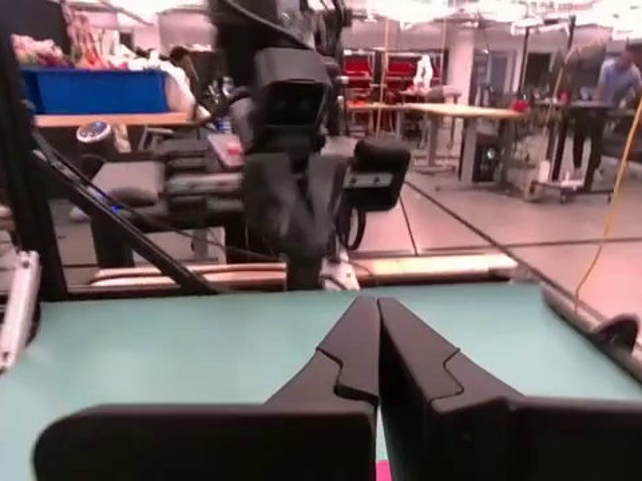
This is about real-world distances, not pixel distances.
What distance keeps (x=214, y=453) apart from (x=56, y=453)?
0.043 ft

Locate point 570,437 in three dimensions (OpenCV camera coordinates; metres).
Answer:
(0.020, 0.016, 0.035)

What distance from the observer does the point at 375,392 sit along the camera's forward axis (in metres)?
0.07

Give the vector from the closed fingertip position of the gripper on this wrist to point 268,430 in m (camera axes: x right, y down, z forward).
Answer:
(-0.017, -0.004, -0.074)

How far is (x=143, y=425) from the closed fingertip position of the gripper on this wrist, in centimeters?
7.9

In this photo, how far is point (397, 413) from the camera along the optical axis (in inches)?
3.04

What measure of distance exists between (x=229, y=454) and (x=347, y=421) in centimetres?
1.0

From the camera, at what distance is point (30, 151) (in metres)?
0.54

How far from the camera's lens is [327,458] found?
35 millimetres

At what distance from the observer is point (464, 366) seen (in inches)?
2.66

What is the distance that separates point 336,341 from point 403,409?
0.02 m

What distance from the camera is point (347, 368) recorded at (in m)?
0.07

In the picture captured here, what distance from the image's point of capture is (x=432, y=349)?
0.07 meters

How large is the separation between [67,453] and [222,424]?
0.01 m

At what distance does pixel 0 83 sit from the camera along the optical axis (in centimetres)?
49.5

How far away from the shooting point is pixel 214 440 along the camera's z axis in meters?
0.04

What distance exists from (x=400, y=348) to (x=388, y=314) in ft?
0.05

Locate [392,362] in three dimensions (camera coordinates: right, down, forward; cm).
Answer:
(1.3, 2.2, 7.9)

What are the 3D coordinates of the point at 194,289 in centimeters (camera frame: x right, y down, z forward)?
(-20.3, 7.9, 70.3)
